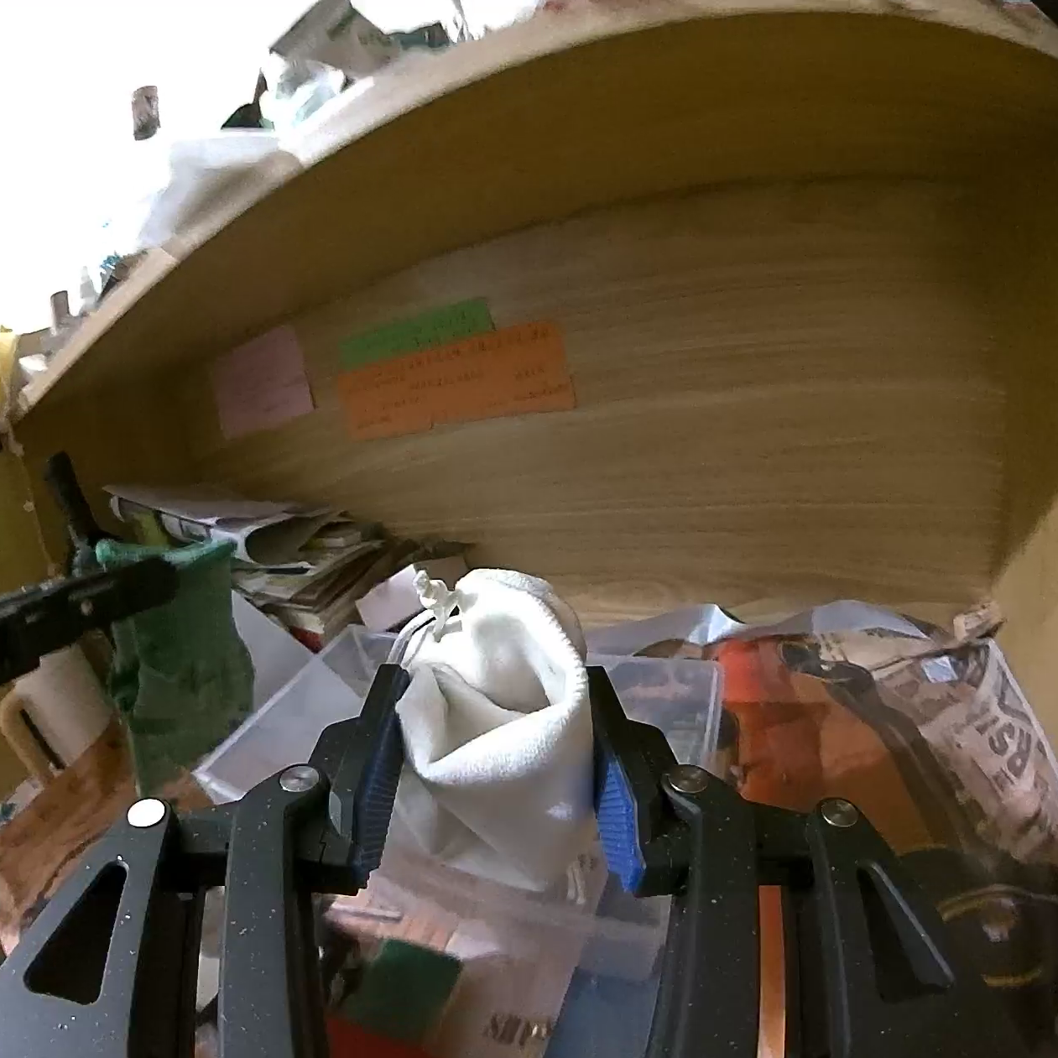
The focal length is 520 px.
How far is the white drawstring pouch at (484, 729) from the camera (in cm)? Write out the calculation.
True span ≈ 3.8 cm
Edge pixels: (401, 729), (590, 730)
Apparent span = √((590 − 401)² + (730 − 729)²) = 189 px
Distance = focal length × true span ÷ apparent span = 520 × 3.8 ÷ 189 = 10.5 cm
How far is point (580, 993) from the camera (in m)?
0.163
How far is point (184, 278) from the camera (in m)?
0.181
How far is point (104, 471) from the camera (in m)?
0.431
